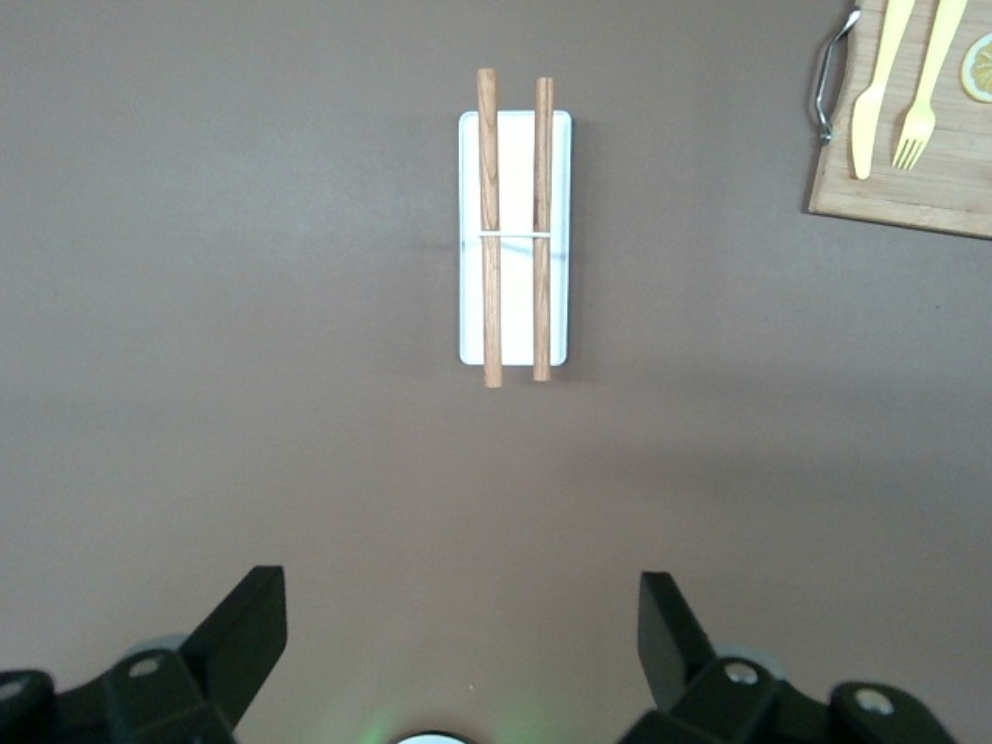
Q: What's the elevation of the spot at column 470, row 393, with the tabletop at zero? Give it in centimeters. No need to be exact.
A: Relative to the tabletop, the height of the spot at column 470, row 393 is 0 cm.
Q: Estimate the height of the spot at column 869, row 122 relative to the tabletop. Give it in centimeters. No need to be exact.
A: The spot at column 869, row 122 is 2 cm above the tabletop.
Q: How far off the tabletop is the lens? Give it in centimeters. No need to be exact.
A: The lens's height over the tabletop is 60 cm.
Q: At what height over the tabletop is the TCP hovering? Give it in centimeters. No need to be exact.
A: The tool tip's height over the tabletop is 45 cm.
